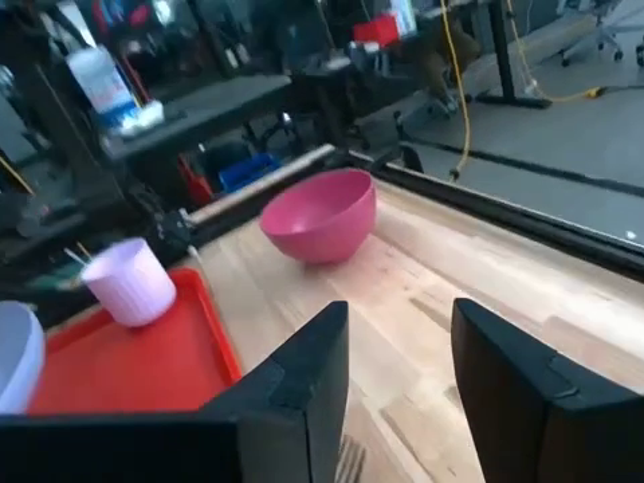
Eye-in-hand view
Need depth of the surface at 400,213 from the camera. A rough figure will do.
59 cm

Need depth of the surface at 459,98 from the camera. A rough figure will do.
347 cm

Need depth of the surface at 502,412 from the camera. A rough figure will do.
7 cm

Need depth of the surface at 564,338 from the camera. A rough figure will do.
32 cm

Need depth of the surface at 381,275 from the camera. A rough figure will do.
48 cm

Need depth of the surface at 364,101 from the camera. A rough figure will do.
339 cm

